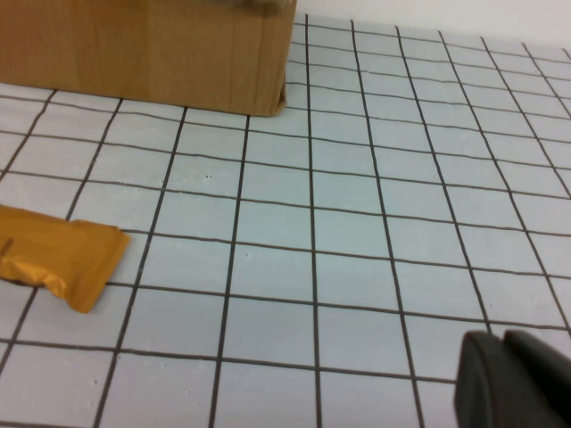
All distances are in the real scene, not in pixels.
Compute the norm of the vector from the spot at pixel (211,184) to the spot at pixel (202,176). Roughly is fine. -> ~1 cm.
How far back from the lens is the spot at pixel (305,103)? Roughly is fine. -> ~45 cm.
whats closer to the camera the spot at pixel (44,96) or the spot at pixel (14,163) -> The spot at pixel (14,163).
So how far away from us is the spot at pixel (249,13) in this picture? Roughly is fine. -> ~36 cm.
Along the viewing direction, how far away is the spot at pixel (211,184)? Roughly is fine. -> ~36 cm.
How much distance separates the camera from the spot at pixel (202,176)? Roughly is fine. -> ~36 cm.
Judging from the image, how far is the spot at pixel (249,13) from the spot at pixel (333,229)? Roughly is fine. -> ~15 cm.
